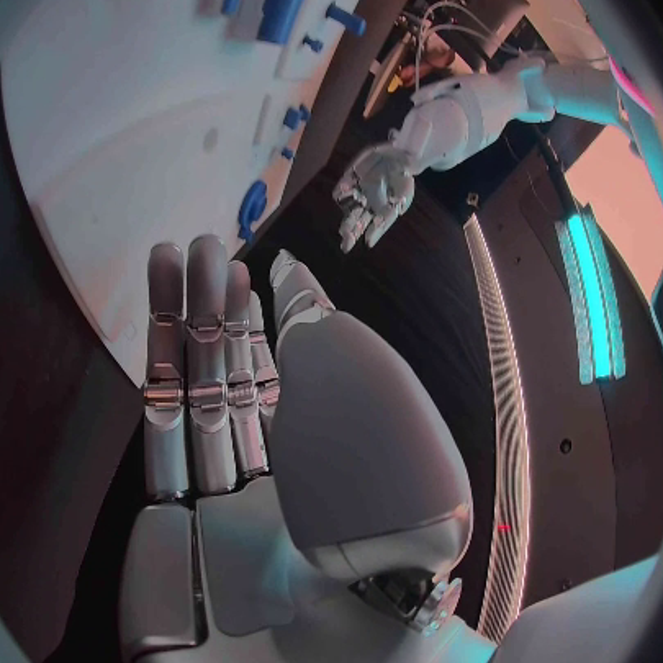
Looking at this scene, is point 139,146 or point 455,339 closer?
point 139,146

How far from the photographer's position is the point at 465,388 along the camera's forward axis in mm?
1420

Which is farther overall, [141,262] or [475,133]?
[475,133]

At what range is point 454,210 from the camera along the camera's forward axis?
289.0cm

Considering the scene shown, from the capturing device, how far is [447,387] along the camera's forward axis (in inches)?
51.62

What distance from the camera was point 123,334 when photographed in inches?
5.48

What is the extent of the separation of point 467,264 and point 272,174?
2.774m

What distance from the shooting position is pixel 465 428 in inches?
50.31

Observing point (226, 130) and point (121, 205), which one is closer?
point (121, 205)

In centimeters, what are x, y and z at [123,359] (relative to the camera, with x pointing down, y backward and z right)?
(2.0, -15.0, -19.7)

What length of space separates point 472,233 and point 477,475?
274.1 cm

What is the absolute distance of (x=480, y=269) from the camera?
2491 mm

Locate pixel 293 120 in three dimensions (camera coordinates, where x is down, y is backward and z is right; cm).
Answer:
(-21.2, -22.6, -4.1)

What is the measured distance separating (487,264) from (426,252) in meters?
1.330

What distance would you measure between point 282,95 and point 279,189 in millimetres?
203

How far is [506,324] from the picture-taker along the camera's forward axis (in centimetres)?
195.0

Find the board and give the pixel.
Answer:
(118,113)

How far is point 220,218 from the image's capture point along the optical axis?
9.03 inches
